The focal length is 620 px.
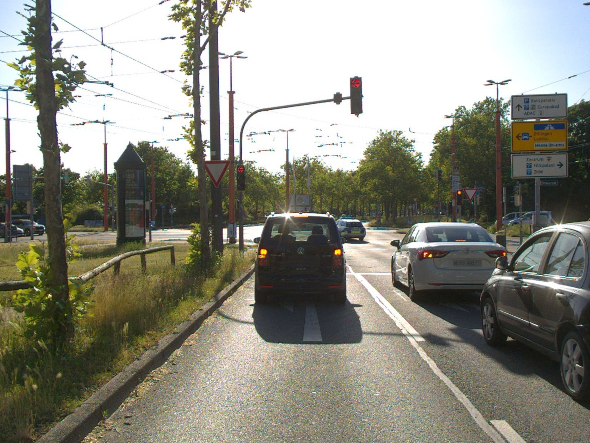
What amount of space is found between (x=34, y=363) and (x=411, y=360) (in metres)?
3.80

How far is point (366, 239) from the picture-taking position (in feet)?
143

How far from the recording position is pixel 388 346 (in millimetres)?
7730

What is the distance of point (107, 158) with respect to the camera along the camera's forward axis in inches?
2967

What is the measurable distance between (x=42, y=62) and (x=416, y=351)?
16.8 ft

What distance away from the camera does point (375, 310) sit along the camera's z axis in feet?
34.3

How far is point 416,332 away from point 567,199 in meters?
72.8

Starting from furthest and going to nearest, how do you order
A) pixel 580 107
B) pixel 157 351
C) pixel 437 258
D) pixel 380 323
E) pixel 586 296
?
pixel 580 107, pixel 437 258, pixel 380 323, pixel 157 351, pixel 586 296

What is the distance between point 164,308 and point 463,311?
4.97 metres

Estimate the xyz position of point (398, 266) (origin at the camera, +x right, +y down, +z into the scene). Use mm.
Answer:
(2427, 1006, 14442)

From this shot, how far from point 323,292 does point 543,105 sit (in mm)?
17642

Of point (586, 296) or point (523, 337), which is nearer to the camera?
point (586, 296)

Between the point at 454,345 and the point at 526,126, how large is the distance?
65.4ft

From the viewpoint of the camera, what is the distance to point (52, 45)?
6549 millimetres

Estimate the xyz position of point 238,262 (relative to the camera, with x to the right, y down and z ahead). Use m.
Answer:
(-1.53, 1.07, 16.96)

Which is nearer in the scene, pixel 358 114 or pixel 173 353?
pixel 173 353

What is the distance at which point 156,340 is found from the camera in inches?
282

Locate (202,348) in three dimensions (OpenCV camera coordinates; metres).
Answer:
(-1.10, 1.44, 7.42)

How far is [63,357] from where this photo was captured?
6.11m

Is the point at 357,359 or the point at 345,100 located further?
the point at 345,100

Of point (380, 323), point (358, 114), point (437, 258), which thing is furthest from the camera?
point (358, 114)

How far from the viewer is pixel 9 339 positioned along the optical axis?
5.78 m

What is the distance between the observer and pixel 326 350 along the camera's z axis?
732 centimetres
